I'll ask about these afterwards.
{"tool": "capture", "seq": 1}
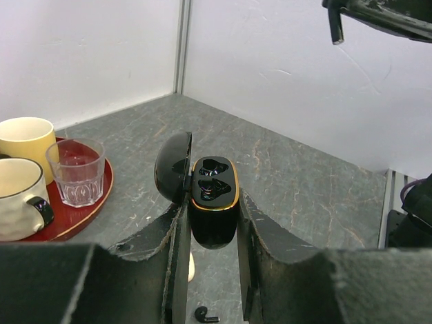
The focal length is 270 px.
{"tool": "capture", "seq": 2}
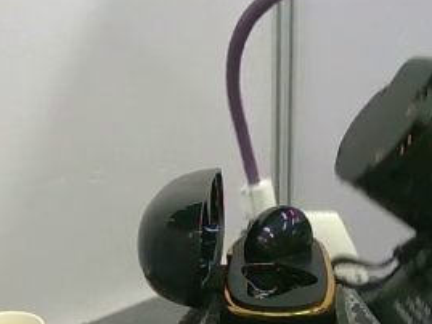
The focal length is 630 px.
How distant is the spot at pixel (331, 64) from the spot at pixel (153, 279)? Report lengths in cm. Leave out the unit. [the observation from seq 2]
91.8
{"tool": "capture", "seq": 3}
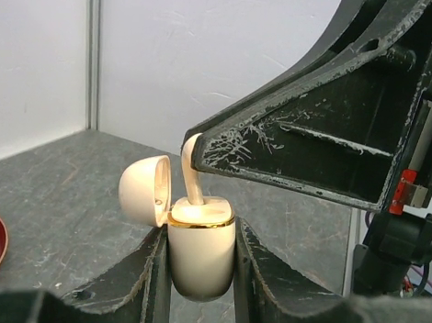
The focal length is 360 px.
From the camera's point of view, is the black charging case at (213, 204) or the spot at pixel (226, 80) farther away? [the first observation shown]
spot at pixel (226, 80)
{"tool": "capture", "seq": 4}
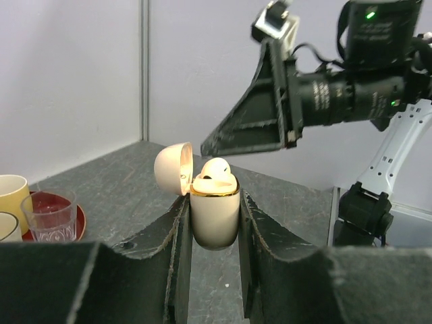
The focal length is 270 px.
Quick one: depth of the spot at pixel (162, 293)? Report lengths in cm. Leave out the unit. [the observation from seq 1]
6.5
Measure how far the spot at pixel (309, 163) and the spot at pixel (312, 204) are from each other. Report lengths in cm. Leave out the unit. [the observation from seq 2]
7.2
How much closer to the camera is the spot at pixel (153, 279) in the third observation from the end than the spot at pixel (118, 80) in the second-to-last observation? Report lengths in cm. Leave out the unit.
84.2
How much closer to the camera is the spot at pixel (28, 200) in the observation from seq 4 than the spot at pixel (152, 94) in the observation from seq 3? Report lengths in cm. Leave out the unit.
47.5
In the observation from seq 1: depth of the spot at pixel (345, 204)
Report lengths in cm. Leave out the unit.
56.8
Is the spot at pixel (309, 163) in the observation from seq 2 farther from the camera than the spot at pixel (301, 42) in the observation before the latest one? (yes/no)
yes
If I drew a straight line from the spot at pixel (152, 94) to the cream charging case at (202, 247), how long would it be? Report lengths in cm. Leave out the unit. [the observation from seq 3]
86.5
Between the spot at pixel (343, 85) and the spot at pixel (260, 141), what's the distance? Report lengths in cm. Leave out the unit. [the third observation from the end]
16.7
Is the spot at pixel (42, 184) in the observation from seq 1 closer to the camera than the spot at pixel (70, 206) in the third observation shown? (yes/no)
yes
